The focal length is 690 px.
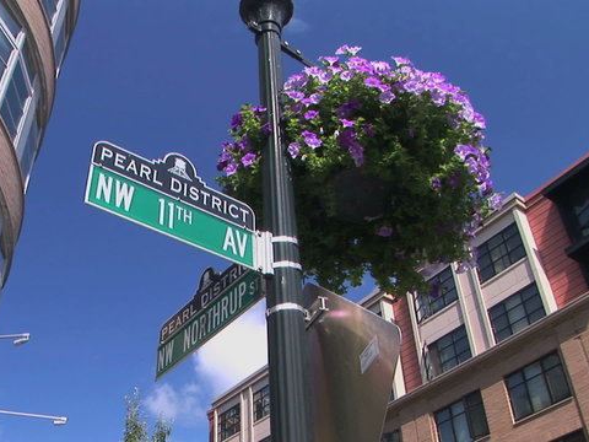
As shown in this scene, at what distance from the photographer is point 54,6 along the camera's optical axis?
15576mm

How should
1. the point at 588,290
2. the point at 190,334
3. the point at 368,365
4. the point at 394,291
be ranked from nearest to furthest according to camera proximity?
the point at 368,365
the point at 190,334
the point at 394,291
the point at 588,290

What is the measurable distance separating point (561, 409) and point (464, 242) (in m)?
21.5

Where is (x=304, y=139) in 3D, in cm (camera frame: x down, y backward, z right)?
(-58, -487, 7)

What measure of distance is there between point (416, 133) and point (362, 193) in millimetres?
587

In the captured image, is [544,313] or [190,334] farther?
[544,313]

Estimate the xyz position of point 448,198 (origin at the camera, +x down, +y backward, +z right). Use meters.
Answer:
(-0.17, -5.16, 1.14)

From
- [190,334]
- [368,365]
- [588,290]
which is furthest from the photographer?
[588,290]

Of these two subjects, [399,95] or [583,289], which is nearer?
[399,95]

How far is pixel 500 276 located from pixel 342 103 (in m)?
25.8

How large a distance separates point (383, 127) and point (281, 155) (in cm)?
76

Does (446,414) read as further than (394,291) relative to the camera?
Yes

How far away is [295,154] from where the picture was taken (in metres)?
4.86

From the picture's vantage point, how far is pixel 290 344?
3.87 metres

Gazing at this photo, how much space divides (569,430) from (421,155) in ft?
72.6

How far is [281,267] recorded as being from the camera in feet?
14.0

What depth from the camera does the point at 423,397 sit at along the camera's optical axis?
29.5m

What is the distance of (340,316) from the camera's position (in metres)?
4.05

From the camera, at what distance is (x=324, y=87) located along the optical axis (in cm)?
524

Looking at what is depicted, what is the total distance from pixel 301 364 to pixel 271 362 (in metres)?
0.17

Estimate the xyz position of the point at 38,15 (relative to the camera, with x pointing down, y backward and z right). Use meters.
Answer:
(-4.11, -13.56, -5.11)

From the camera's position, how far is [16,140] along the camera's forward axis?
12.4 meters

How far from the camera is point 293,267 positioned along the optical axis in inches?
170
